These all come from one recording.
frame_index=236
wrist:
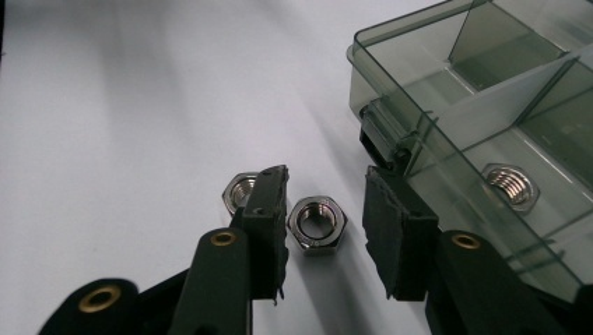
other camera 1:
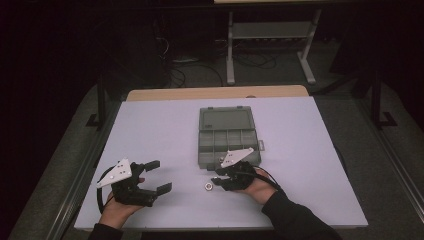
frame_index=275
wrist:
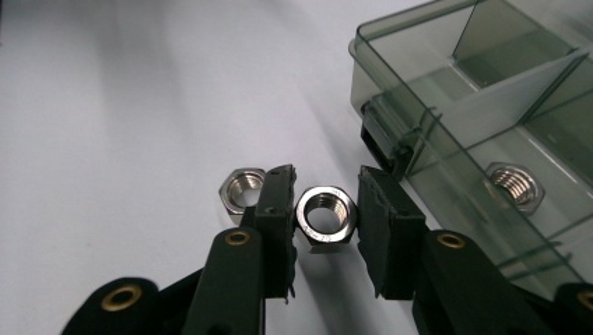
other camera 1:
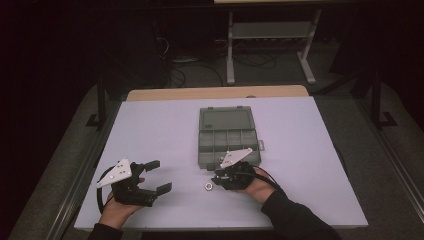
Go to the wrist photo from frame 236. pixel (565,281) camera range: 7.3 centimeters
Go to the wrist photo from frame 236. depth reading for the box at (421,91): 16.0 centimeters
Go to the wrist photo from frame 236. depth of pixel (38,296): 12.0 centimeters
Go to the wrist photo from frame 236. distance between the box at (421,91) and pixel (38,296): 19.6 centimeters
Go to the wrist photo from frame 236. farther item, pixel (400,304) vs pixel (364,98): Pixel (364,98)
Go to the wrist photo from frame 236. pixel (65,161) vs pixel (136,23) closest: Pixel (65,161)
